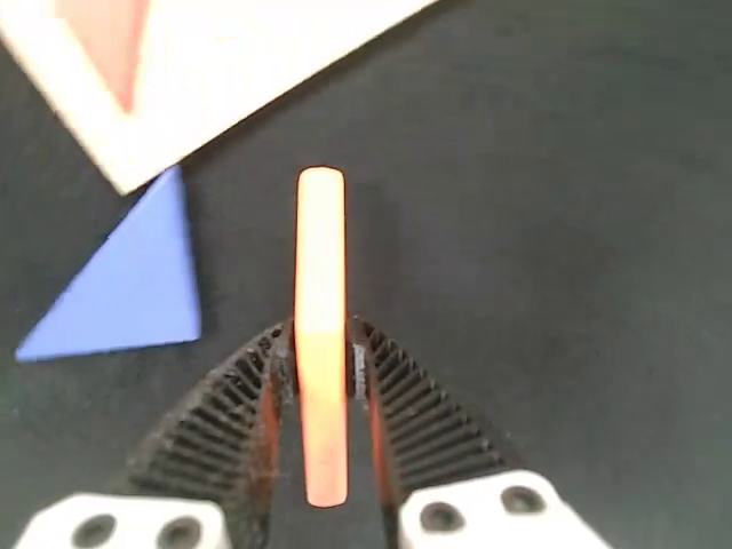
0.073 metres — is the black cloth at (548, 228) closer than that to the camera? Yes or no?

No.

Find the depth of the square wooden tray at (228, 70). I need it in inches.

4.9 inches.

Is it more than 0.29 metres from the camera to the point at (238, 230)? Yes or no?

No.

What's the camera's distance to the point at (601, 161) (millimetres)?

162 millimetres.

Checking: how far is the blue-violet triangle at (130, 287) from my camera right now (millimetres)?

137 millimetres.

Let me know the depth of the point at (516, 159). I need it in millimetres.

155 millimetres.

